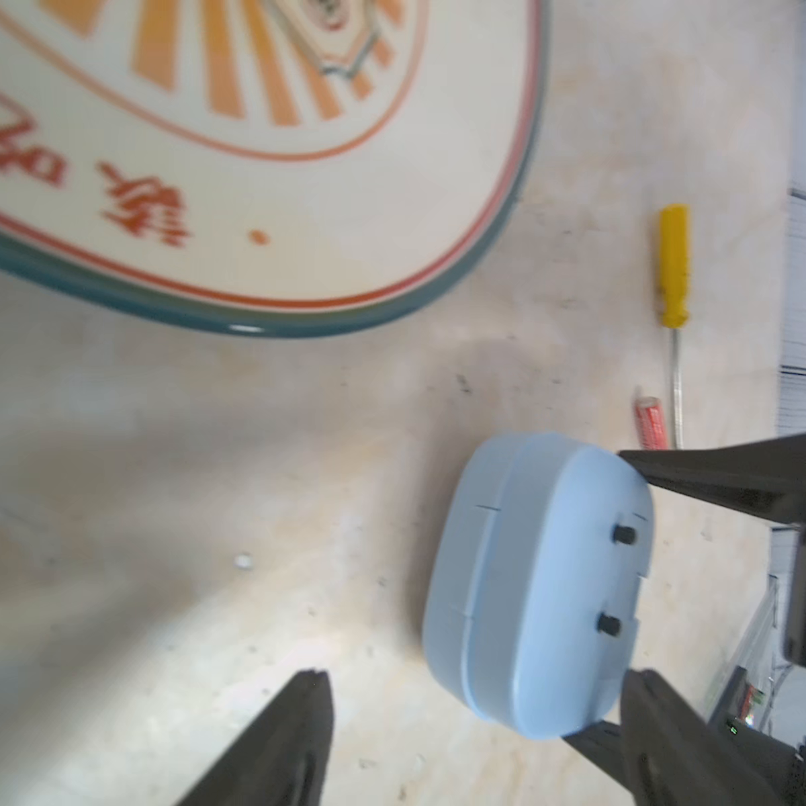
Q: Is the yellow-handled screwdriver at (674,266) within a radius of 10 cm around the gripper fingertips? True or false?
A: false
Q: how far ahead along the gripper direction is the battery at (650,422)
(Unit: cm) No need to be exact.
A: 18 cm
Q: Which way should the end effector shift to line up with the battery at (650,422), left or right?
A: right
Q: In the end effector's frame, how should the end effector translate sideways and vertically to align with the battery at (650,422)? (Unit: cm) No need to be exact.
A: right by 11 cm and down by 3 cm
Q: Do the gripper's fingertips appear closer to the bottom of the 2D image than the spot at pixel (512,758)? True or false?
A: false
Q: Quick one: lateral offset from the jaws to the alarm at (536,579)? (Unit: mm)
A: right by 20 mm
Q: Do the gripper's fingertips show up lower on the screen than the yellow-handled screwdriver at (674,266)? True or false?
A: true
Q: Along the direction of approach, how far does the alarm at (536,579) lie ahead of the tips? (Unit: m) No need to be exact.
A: 0.03 m
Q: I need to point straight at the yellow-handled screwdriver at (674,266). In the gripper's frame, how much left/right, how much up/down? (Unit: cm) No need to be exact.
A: right by 13 cm and up by 5 cm
